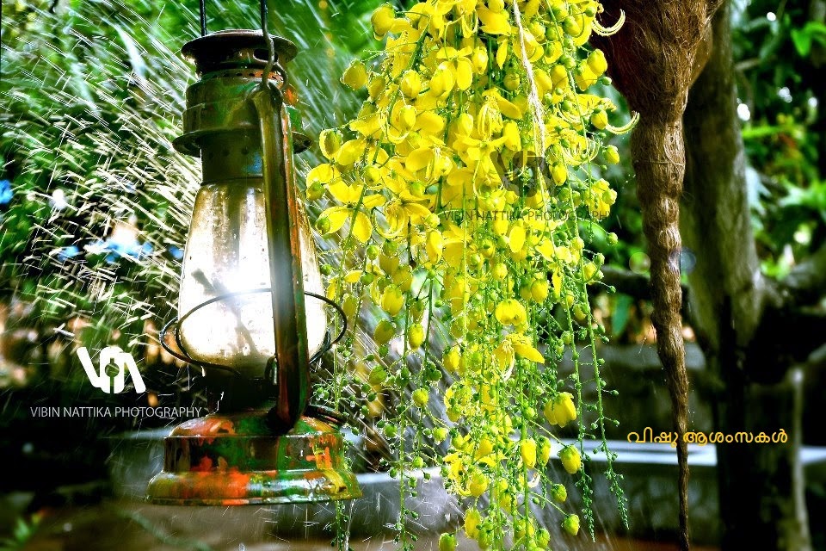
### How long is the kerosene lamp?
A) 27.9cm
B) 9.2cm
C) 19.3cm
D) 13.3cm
A) 27.9cm

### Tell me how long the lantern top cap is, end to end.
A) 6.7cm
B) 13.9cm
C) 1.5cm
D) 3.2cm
A) 6.7cm

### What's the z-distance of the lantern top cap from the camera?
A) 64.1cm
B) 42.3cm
A) 64.1cm

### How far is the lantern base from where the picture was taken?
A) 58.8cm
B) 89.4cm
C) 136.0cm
A) 58.8cm

